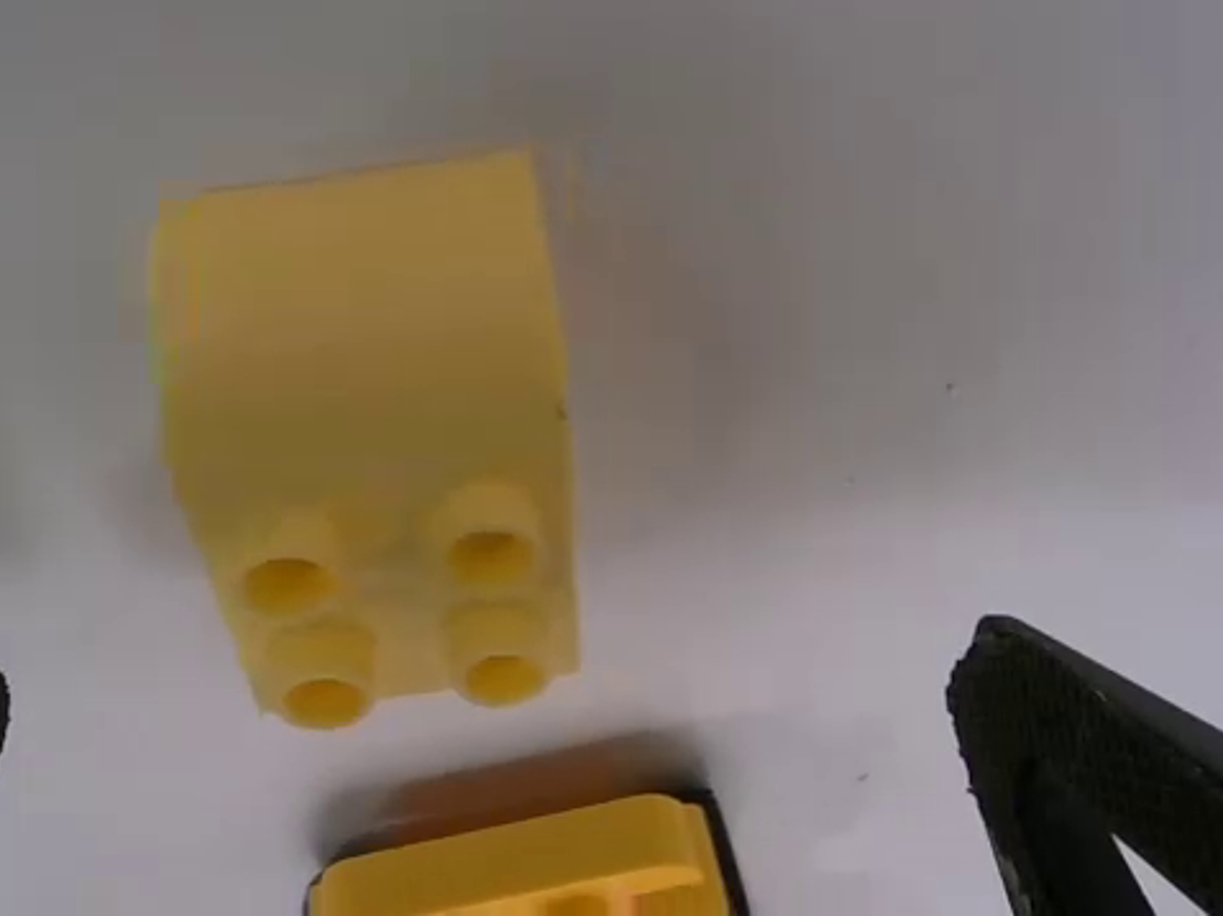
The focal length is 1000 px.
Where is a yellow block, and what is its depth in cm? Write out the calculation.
Position in the image: (635, 853)
Edge pixels: (367, 855), (715, 855)
Size in the image = 715 - 367 = 348 px
Actual size: about 4.5 cm
Depth = focal length * actual size / size in the image = 1000 * 4.5 / 348 = 12.9 cm
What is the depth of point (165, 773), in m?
0.14
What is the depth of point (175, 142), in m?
0.08
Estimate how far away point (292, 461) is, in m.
0.08
